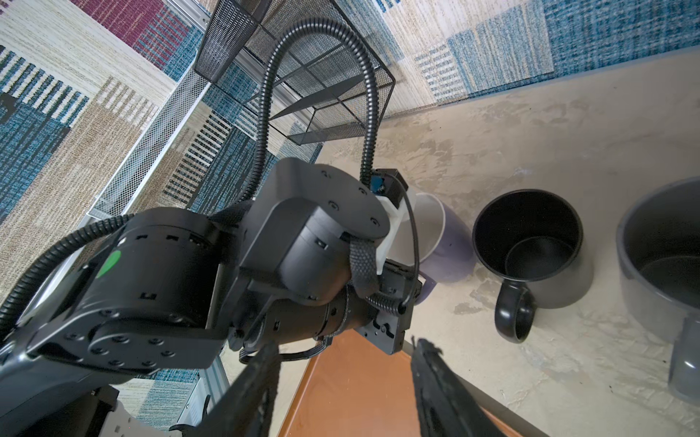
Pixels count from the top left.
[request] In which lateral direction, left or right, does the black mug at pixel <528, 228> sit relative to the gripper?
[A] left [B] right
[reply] [B]
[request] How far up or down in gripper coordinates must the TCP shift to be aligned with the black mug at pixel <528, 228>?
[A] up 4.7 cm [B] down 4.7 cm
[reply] [B]
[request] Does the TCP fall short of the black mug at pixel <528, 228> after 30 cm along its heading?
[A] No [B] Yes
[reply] [A]
